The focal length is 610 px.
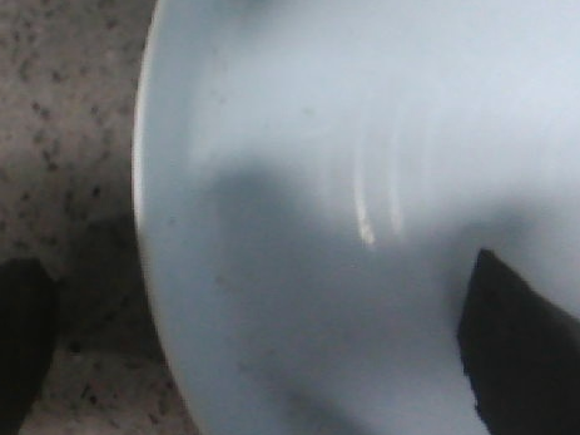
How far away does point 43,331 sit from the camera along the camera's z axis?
0.103m

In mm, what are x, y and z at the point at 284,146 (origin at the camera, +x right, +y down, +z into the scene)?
(-1, -14, 119)

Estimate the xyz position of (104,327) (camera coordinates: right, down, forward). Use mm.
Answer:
(-38, 22, 125)

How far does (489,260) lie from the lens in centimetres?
11.0

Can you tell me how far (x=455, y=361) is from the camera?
0.128 metres

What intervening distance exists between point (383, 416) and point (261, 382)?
0.092 ft

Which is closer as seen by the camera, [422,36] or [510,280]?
[510,280]

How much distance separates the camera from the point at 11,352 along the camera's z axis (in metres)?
0.092

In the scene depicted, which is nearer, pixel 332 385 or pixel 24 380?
pixel 24 380

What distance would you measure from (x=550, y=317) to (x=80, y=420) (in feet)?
0.303

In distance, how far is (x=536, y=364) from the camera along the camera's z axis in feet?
0.289

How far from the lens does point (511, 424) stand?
9.5cm

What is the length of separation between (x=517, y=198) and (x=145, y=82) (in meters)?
0.075

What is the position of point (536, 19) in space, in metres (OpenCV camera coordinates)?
(0.048, -0.038, 0.119)

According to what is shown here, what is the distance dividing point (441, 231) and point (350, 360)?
0.104ft

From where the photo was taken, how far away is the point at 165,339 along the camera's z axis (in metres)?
0.107

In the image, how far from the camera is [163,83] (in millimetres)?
105

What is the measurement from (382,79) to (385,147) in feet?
0.044

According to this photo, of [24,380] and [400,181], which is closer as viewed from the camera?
[24,380]

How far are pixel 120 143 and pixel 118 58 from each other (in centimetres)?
1.7

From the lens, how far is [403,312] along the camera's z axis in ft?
0.415
